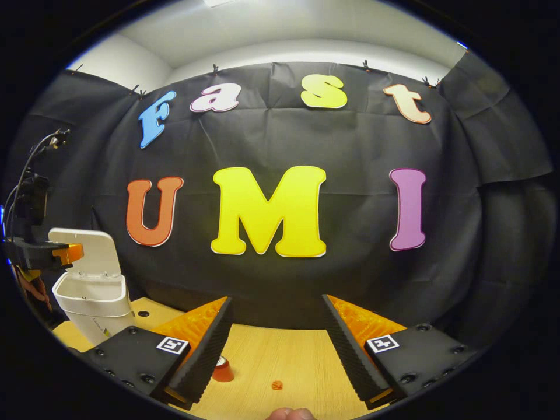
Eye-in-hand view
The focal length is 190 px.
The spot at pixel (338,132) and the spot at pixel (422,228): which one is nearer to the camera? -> The spot at pixel (422,228) sits closer.
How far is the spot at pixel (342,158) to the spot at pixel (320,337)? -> Close to 693mm.
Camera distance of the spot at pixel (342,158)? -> Estimated at 540mm.
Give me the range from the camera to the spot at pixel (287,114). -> Roughly 596mm.
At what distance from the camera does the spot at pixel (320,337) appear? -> Looks like 499mm.
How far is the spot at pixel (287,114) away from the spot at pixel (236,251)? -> Best guess: 562mm.
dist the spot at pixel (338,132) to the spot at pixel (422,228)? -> That's roughly 459mm.
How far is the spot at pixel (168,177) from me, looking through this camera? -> Close to 602mm.
